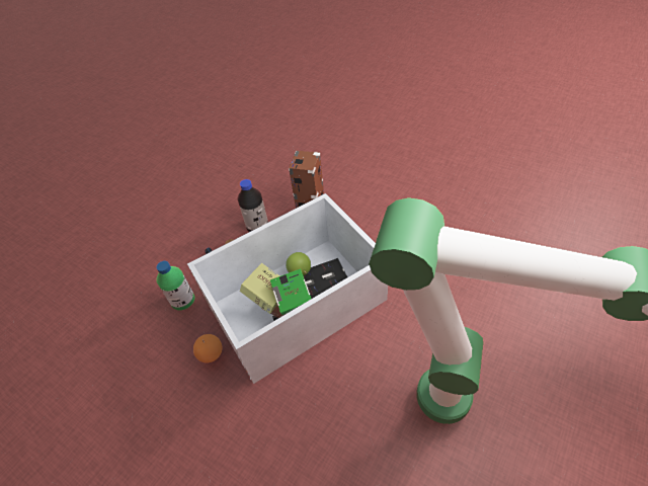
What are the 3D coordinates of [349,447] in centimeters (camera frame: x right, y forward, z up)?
(5.2, 89.2, -41.2)

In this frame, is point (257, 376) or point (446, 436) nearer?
point (446, 436)

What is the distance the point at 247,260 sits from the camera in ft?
3.622

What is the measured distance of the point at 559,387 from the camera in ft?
3.073

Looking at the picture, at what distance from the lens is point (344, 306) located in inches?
39.48

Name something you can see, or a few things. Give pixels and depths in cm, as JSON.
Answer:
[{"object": "box", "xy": [306, 177], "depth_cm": 114.6}, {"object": "bottle", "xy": [174, 286], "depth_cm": 106.1}]

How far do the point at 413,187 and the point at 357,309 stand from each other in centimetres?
49.1

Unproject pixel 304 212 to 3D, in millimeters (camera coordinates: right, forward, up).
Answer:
(-50, 1108, 78)

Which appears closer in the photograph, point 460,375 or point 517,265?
point 517,265

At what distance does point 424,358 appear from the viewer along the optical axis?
1.000m

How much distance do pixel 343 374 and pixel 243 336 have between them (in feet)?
0.854

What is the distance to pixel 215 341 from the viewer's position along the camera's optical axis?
3.313 feet

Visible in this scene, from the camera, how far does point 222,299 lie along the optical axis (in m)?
1.143

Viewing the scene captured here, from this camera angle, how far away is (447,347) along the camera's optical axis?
71.8 cm

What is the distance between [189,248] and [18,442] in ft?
1.932

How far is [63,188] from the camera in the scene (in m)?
1.484

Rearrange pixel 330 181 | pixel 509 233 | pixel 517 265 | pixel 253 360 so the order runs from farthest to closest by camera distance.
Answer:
1. pixel 330 181
2. pixel 509 233
3. pixel 253 360
4. pixel 517 265

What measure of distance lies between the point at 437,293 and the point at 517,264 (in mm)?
119
